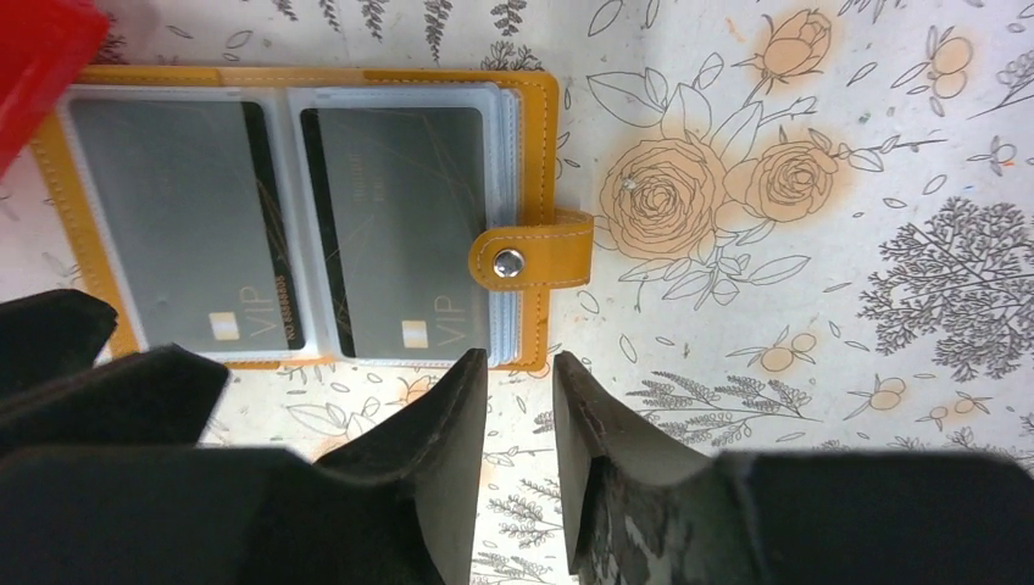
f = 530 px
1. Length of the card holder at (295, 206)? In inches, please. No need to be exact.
7
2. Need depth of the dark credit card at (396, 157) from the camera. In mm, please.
157
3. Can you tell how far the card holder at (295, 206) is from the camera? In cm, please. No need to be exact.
17
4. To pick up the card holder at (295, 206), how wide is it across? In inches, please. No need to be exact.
4
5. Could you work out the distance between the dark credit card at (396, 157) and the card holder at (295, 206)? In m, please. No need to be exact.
0.04
